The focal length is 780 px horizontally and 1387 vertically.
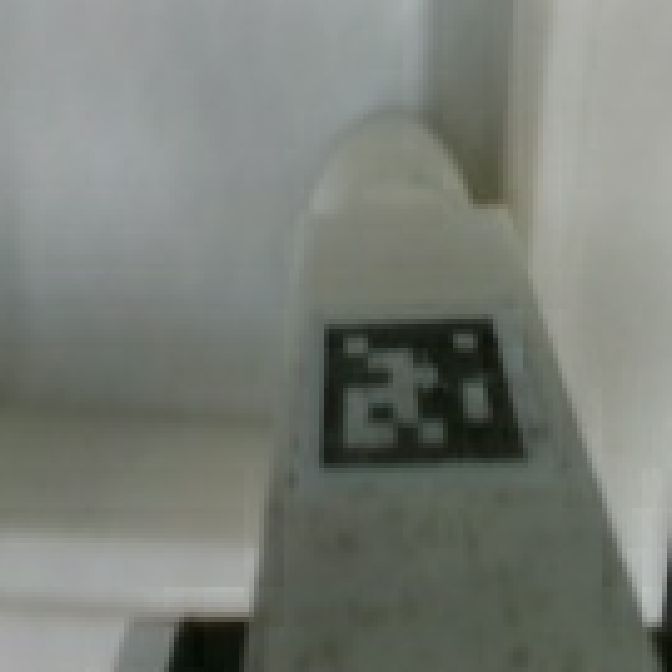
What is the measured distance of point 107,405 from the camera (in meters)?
0.151

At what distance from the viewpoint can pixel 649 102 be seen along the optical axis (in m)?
0.111

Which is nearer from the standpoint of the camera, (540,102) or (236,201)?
(540,102)

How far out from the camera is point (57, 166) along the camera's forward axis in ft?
0.465

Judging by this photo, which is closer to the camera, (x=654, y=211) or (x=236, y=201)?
(x=654, y=211)

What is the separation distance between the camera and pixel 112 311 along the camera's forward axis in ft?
0.482

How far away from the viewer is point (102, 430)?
0.147 meters

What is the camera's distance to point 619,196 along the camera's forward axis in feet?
0.375

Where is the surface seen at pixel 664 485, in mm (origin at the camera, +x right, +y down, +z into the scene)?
(52, 13, 124)

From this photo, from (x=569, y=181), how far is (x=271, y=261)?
0.056m

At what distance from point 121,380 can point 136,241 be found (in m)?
0.016

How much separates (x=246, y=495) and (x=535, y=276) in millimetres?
53

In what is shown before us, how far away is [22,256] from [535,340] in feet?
0.323

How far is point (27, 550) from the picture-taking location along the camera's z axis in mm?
128

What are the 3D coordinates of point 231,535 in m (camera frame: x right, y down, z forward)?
(-0.017, 0.018, 0.129)

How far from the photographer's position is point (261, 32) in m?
0.136

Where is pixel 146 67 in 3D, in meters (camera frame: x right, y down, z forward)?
(-0.033, -0.026, 0.138)

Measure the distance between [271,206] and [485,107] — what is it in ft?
0.131

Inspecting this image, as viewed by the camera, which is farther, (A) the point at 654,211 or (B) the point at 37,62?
(B) the point at 37,62

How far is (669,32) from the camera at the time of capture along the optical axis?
0.109 metres
